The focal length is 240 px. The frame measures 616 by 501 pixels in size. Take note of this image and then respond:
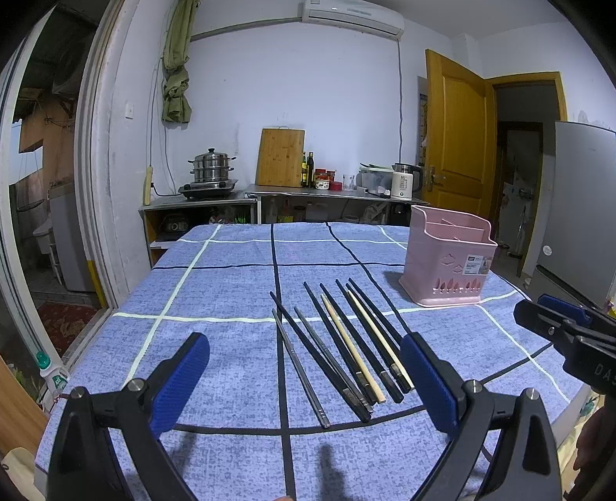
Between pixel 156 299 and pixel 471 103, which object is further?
pixel 471 103

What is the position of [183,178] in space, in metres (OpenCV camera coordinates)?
(-0.944, -0.563, 1.605)

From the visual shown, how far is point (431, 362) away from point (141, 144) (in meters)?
1.595

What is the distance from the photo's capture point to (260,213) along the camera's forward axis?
1355mm

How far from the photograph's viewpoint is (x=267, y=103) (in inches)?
59.81

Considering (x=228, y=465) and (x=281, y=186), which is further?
(x=281, y=186)

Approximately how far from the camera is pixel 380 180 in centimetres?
160.4

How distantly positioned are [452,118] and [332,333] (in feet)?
6.138

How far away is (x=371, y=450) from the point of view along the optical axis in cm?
13.4

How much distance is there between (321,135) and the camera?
1659 mm

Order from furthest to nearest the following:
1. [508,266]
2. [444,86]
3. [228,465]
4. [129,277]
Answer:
[508,266] → [444,86] → [129,277] → [228,465]

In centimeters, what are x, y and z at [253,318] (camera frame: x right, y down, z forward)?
(-6.9, 8.6, 29.4)

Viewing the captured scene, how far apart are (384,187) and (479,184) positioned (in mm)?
901

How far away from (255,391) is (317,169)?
5.589 feet

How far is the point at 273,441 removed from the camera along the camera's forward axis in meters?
0.140

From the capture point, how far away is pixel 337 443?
14.2 centimetres

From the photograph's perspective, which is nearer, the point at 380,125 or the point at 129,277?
the point at 129,277

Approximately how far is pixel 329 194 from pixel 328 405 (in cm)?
132.0

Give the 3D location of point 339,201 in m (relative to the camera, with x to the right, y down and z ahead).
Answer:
(0.235, -0.366, 1.754)

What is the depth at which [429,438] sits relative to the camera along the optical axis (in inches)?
5.34

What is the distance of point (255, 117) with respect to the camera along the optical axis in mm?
1547

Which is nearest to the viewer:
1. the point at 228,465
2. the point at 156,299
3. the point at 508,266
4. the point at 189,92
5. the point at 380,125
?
the point at 228,465

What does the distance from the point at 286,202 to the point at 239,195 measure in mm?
394
